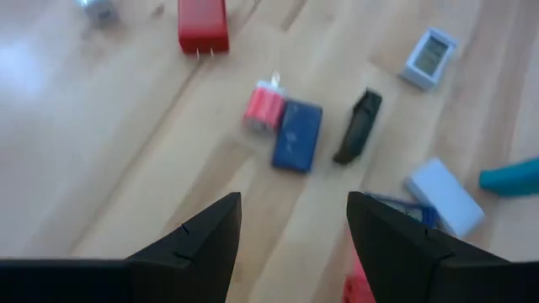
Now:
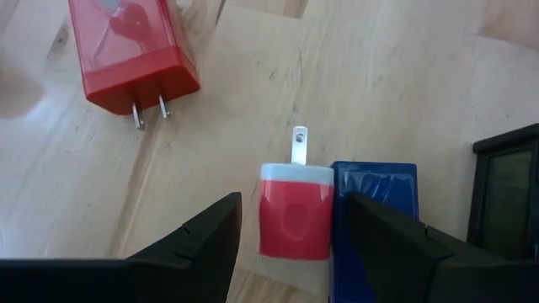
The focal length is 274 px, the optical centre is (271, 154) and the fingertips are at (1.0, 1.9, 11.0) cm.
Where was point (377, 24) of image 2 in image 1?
[322, 44]
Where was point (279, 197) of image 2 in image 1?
[262, 95]
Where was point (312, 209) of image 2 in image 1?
[274, 104]
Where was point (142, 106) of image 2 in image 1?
[199, 52]
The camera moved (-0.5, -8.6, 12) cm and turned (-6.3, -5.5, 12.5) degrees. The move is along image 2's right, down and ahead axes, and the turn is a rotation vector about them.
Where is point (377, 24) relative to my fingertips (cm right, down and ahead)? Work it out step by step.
Match in image 1: (322, 44)
Lens distortion: small
Corrected for the turn = (322, 44) rotated by (6.3, 5.5, -12.5) degrees = (323, -7)
Disparity in x = 323 - 377 = -54 px
Pixels from centre = 323 - 271 = 52 px
Depth = (focal length * move right - pixels from centre * move ahead) / disparity = (274 * (-0.5) - 52 * 12) / (-54) = (-137 - 624) / (-54) = -761 / (-54) = 14.1 cm
Right of the camera = (x - centre x) * depth / focal length = (377 - 271) * 14.1 / 274 = 5.5 cm
Down from the camera = (y - centre y) * depth / focal length = (24 - 154) * 14.1 / 274 = -6.7 cm
From the fingertips = (right, down, depth) - fingertips = (5.5, -6.7, 14.1) - (1.0, 1.9, 11.0) = (4.5, -8.6, 3.1) cm
Between the fingers? no
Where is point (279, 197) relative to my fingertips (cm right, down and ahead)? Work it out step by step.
Match in image 1: (262, 95)
Lens distortion: small
Corrected for the turn = (262, 95) rotated by (6.3, 5.5, -12.5) degrees = (272, 63)
Disparity in y = 63 - 197 = -134 px
Pixels from centre = 63 - 154 = -91 px
Depth = (focal length * move down - pixels from centre * move ahead) / disparity = (274 * (-8.6) - (-91) * 12) / (-134) = (-2356.4 - (-1092)) / (-134) = -1264.4 / (-134) = 9.4 cm
Right of the camera = (x - centre x) * depth / focal length = (279 - 271) * 9.4 / 274 = 0.3 cm
Down from the camera = (y - centre y) * depth / focal length = (197 - 154) * 9.4 / 274 = 1.5 cm
From the fingertips = (right, down, depth) - fingertips = (0.3, 1.5, 9.4) - (1.0, 1.9, 11.0) = (-0.7, -0.4, -1.6) cm
Between the fingers? yes
